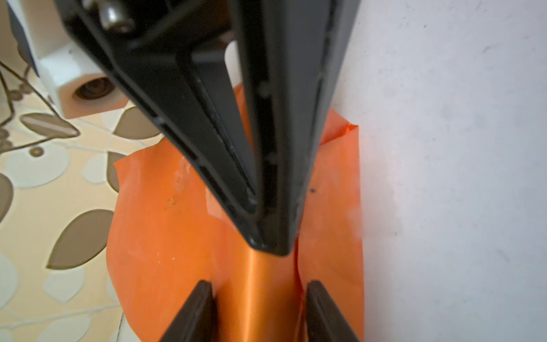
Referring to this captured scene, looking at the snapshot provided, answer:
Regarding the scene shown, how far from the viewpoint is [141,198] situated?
18.3cm

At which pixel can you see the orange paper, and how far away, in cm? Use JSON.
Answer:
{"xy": [163, 228], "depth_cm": 14.2}

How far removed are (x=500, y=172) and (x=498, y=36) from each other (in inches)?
2.31

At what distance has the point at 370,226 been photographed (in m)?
0.130

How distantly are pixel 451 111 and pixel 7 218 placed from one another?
559 millimetres

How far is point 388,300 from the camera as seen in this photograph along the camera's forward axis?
117mm

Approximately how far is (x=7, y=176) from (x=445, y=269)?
545 mm

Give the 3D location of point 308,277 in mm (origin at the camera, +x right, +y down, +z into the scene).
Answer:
(13, 39, 94)

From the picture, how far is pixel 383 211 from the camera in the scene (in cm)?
12.7

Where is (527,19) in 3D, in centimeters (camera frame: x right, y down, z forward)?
(10.6, -6.0, 10.2)

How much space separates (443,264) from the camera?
10.5 centimetres

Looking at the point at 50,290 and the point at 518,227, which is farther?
the point at 50,290

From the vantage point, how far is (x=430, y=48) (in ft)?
0.417

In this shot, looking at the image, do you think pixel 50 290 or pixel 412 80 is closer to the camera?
pixel 412 80

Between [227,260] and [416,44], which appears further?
[416,44]

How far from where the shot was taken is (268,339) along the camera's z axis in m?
0.077

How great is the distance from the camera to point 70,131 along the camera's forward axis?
390 mm

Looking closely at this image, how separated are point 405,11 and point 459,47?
4.3 centimetres
